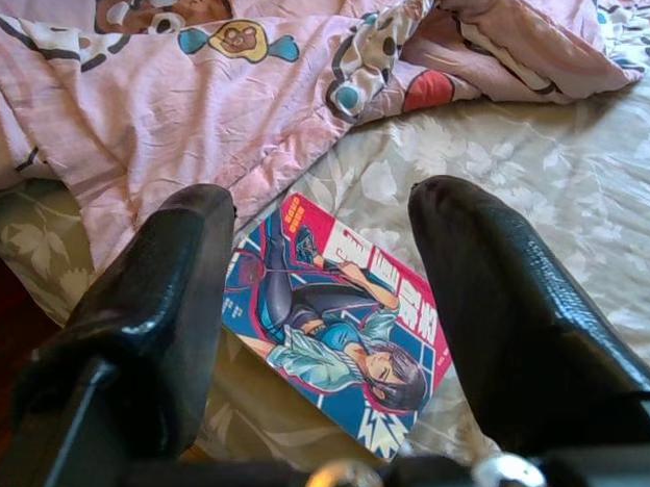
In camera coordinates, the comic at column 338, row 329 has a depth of 341 millimetres.
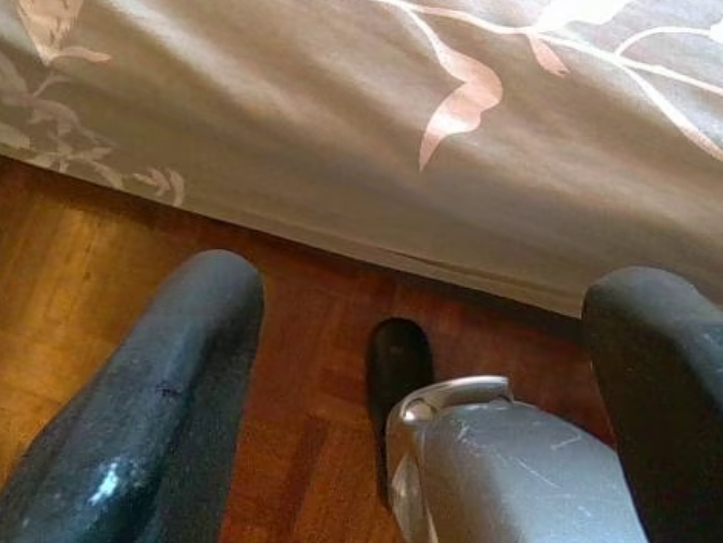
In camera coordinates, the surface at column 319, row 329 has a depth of 674 millimetres.
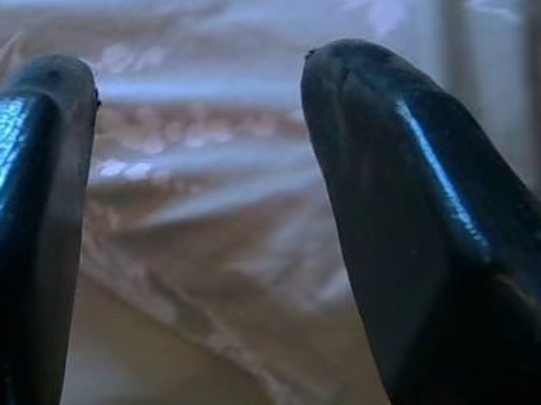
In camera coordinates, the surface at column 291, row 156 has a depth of 269 millimetres.
